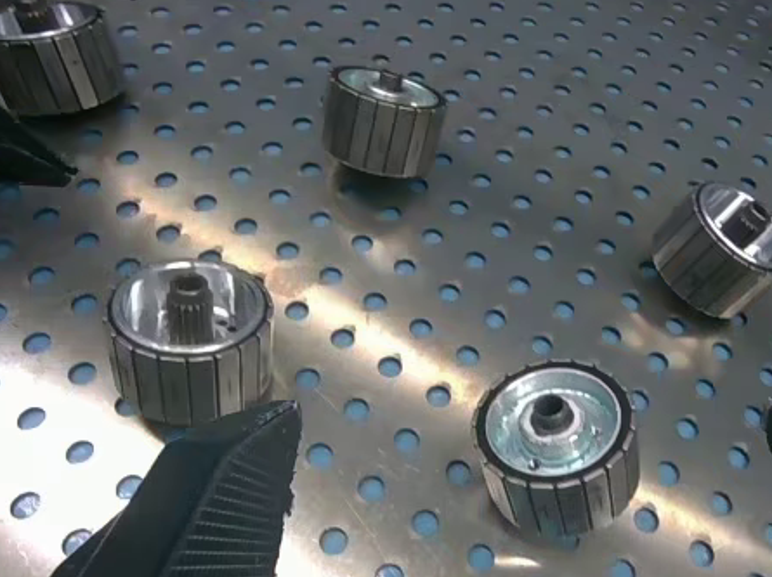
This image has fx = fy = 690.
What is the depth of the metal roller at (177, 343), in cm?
15.0
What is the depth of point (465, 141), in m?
0.251
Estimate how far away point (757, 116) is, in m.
0.291
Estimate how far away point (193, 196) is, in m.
0.216
